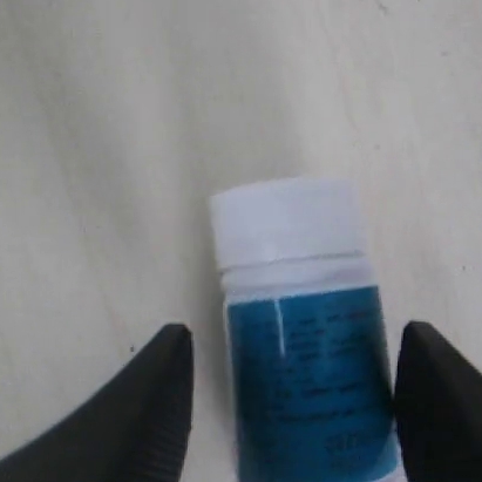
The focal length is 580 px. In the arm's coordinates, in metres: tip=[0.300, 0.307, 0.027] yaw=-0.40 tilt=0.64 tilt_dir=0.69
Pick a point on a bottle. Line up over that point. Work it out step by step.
Bottle: at (317, 452)
Going straight down, the gripper lands at: (297, 364)
Offset right in the image ≈ 0.000 m
Offset up in the image ≈ -0.014 m
Image right, in the arm's axes = (cos(yaw), sin(yaw)) = (cos(-0.40), sin(-0.40)) = (0.921, -0.389)
Image up, in the arm's axes = (-sin(yaw), cos(yaw)) = (0.389, 0.921)
Move = offset right × image right + offset up × image up = 0.000 × (0.921, -0.389) + (-0.014) × (0.389, 0.921) = (-0.005, -0.013) m
Target = tip + move = (0.300, 0.307) + (-0.005, -0.013) = (0.295, 0.294) m
Length of the move = √((-0.005)² + (-0.013)²) = 0.014 m
Lined up already (within 0.02 m)? 0.014 < 0.02, so yes
